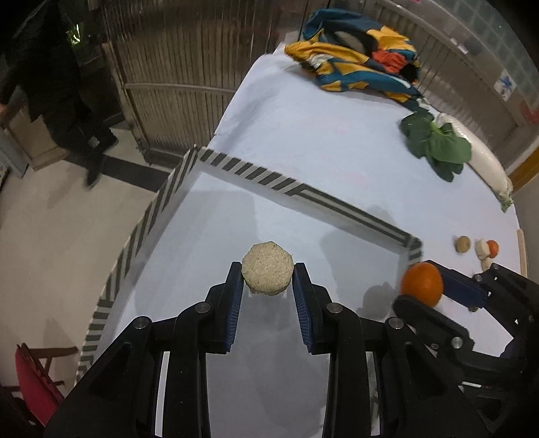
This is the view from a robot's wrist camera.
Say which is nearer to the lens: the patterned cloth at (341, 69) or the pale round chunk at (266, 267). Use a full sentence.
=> Of the pale round chunk at (266, 267) and the patterned cloth at (341, 69), the one nearer the lens is the pale round chunk.
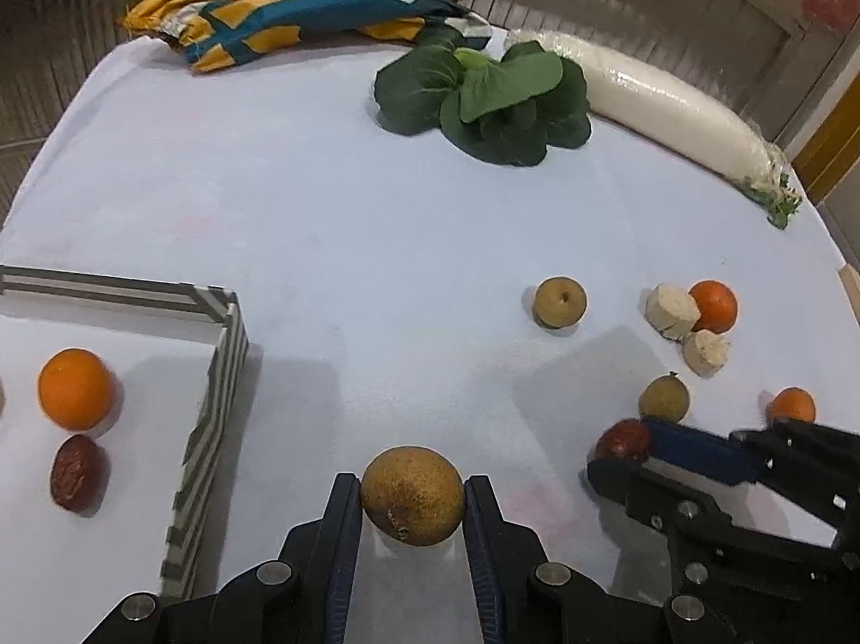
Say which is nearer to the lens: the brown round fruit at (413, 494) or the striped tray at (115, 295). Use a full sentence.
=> Of the striped tray at (115, 295) and the brown round fruit at (413, 494), the one nearer the lens is the brown round fruit.
